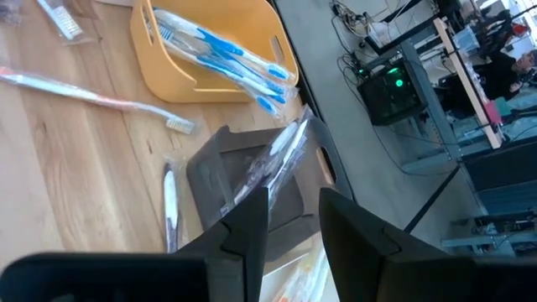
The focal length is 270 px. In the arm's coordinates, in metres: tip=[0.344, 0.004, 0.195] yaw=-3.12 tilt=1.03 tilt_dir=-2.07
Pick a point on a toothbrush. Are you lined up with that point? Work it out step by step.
Toothbrush: at (181, 125)
Going straight down, the gripper lands at: (135, 250)
Offset right in the image ≈ 0.017 m
Offset up in the image ≈ 0.140 m
Image right, in the arm's axes = (cos(yaw), sin(yaw)) = (cos(-3.12), sin(-3.12)) = (-1.000, -0.022)
Image up, in the arm's axes = (-sin(yaw), cos(yaw)) = (0.022, -1.000)
Move = offset right × image right + offset up × image up = 0.017 × (-1.000, -0.022) + 0.140 × (0.022, -1.000) = (-0.014, -0.140) m
New position = tip + move = (0.344, 0.004) + (-0.014, -0.140) = (0.330, -0.136) m
Distance to move = √((-0.014)² + (-0.140)²) = 0.141 m
Lined up (within 0.02 m)? 0.141 ≥ 0.02, so no
